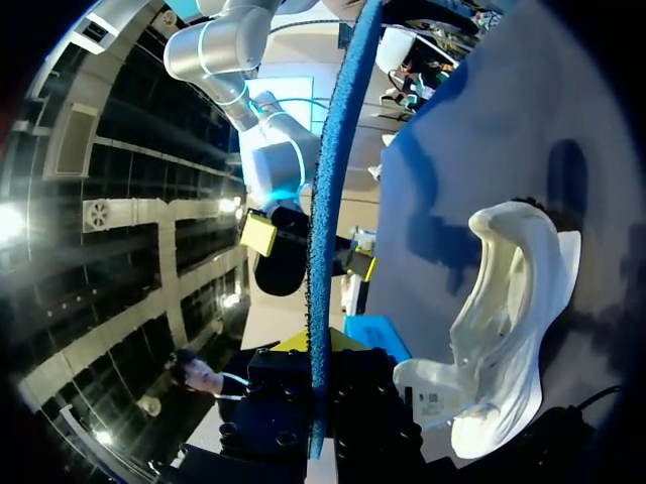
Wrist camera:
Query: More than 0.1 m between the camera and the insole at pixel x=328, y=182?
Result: Nope
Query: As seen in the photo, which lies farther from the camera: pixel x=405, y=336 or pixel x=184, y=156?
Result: Pixel x=184, y=156
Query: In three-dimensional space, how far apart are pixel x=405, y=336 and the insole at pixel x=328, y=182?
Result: Approximately 0.54 m
